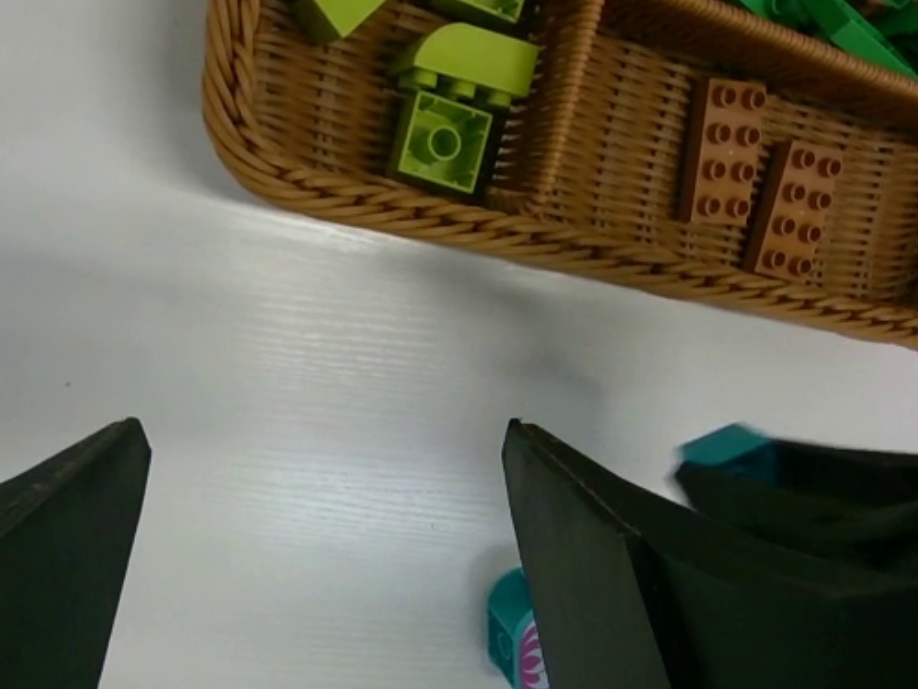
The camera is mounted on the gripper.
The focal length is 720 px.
Along where the gripper points, the separation between its tips and the small green brick near column 445, row 133 is 16.3 centimetres.
Measured at the fingertips, my distance to the wicker tray near column 301, row 115 is 17.7 centimetres.
